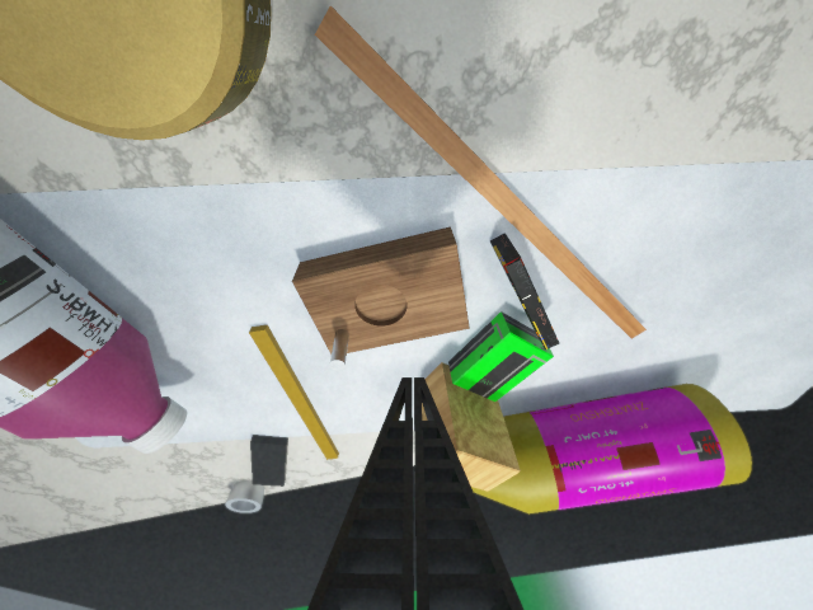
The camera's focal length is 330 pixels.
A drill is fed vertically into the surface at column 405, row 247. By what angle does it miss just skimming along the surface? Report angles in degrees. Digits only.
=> 0
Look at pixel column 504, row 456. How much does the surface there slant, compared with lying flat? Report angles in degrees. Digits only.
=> 90
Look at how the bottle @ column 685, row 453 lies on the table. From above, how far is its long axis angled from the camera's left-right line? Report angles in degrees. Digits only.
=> 14
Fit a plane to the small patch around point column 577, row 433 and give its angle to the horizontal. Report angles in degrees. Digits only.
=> 84
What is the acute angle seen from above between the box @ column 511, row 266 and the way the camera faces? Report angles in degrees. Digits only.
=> 28
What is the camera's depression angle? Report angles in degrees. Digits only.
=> 53
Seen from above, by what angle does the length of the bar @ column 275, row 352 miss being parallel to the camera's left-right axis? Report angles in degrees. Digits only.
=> 81
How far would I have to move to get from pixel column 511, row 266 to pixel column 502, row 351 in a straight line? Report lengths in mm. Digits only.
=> 62
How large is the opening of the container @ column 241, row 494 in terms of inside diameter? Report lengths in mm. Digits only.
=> 22
